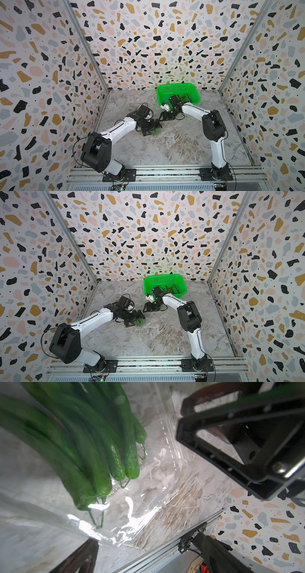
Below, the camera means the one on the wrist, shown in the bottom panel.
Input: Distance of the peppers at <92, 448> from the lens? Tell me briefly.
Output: Roughly 10.1 centimeters from the viewpoint.
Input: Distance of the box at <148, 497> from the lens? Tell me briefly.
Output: Roughly 21.7 centimeters from the viewpoint.
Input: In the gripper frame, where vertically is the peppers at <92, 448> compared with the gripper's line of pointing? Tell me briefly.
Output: 6.8 centimeters up in the wrist view.
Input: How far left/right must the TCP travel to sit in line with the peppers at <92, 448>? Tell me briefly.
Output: For the peppers at <92, 448>: 5.5 centimeters to the left.
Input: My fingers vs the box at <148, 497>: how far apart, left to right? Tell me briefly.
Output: My estimate is 0.4 centimeters to the left.
